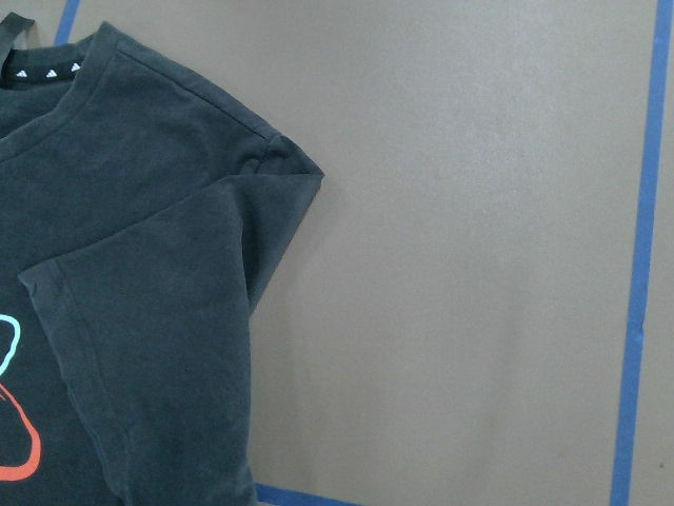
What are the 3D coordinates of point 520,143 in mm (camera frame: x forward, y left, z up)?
(309, -116, 68)

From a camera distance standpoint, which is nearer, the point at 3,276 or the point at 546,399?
the point at 546,399

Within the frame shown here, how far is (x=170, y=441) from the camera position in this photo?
275mm

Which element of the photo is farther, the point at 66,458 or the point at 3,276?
the point at 3,276

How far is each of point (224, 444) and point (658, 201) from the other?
11.56 inches

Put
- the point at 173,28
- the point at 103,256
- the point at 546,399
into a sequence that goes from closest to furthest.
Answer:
the point at 546,399 → the point at 103,256 → the point at 173,28

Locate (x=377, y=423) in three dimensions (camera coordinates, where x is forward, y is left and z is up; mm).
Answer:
(286, -23, -101)

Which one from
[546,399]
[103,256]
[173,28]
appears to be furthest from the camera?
[173,28]

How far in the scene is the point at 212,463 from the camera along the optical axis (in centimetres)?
26.8

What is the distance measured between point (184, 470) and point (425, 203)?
0.210 m

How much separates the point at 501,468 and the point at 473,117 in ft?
0.699

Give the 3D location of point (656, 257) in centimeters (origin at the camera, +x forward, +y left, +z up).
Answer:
(29.1, -19.1, -0.4)

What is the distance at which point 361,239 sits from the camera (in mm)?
306

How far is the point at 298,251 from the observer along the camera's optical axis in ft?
1.011

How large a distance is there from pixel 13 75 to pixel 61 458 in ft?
0.843

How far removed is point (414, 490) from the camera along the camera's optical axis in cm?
27.8

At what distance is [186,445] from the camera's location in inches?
10.73

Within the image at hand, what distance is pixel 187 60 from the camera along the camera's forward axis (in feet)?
1.105

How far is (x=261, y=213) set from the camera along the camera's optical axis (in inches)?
11.91

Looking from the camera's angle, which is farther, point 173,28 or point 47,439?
point 173,28

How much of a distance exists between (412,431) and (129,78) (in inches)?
11.41

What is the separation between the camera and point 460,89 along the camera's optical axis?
318mm

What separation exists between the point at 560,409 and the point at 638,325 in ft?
0.223
